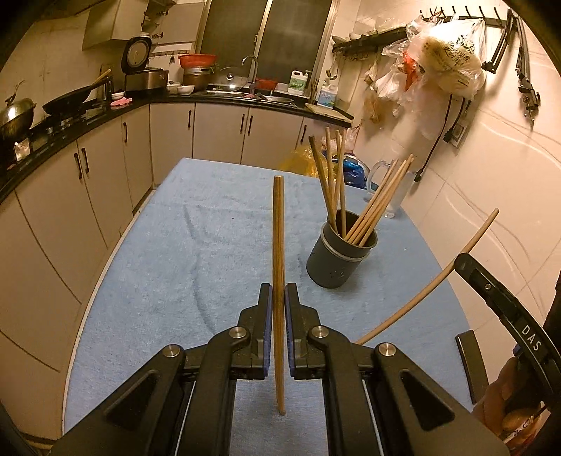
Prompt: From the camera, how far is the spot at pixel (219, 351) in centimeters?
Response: about 6.6 cm

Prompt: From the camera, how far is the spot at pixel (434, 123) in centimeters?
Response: about 53.7 cm

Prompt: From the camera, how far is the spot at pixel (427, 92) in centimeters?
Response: about 49.2 cm

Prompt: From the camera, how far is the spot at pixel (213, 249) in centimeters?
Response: about 33.6 cm

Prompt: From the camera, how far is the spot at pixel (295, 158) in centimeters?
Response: about 83.3 cm

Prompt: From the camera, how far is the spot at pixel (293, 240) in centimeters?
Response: about 39.5 cm

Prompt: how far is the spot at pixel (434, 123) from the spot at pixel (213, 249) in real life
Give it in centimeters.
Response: about 80.0 cm

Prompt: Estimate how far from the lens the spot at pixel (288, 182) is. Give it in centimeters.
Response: about 56.0 cm

